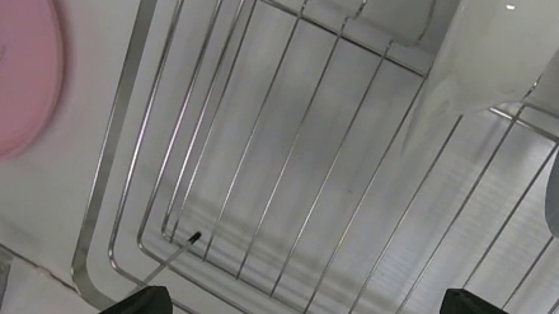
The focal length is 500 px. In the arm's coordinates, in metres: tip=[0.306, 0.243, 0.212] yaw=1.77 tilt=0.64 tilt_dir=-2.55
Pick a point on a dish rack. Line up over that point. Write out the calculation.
Dish rack: pixel (289, 32)
Where the gripper would land: (389, 176)
Error right in the picture ≈ -0.073 m
Error up in the picture ≈ 0.098 m
Picture right, in the arm's axes = (cos(yaw), sin(yaw)) = (cos(1.77), sin(1.77)) = (-0.198, 0.980)
Picture up, in the arm's axes = (-sin(yaw), cos(yaw)) = (-0.980, -0.198)
Move = error right × picture right + error up × picture up = -0.073 × (-0.198, 0.980) + 0.098 × (-0.980, -0.198) = (-0.082, -0.091) m
Target = tip + move = (0.306, 0.243) + (-0.082, -0.091) = (0.224, 0.152) m
Distance to move = √((-0.082)² + (-0.091)²) = 0.122 m
Lined up before moving (within 0.02 m)? 0.122 ≥ 0.02, so no
